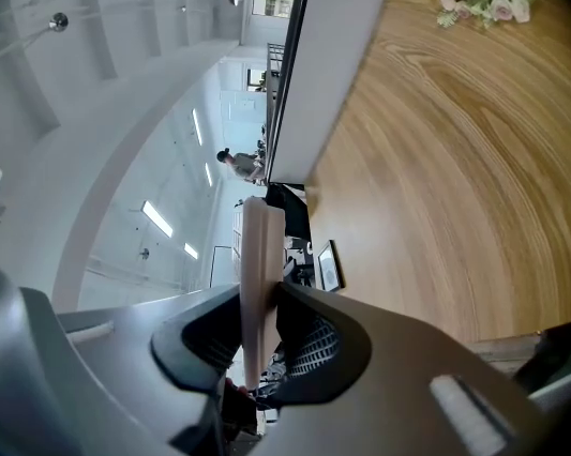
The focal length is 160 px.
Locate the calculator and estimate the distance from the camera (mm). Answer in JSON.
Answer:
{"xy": [259, 260], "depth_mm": 84}

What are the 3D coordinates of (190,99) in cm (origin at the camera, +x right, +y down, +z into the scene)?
(-296.0, -405.7, 363.0)

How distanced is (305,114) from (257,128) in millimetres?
5607

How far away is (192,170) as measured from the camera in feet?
16.574

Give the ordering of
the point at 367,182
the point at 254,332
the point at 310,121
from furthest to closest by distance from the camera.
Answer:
the point at 310,121, the point at 367,182, the point at 254,332

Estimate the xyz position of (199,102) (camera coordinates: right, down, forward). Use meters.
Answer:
(-2.779, -4.144, 3.950)

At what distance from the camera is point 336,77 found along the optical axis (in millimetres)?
459

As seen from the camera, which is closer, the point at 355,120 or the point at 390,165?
the point at 390,165

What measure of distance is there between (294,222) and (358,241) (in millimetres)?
716

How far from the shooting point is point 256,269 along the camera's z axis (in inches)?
3.31

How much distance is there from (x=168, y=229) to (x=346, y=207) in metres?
3.660

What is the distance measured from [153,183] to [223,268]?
3.025 metres

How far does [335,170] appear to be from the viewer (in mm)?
666

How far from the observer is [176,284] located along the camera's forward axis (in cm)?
444.1

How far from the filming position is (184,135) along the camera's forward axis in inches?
166.05

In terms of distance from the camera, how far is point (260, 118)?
189.36 inches

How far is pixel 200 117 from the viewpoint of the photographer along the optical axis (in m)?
4.300

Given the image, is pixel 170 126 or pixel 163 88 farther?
pixel 170 126
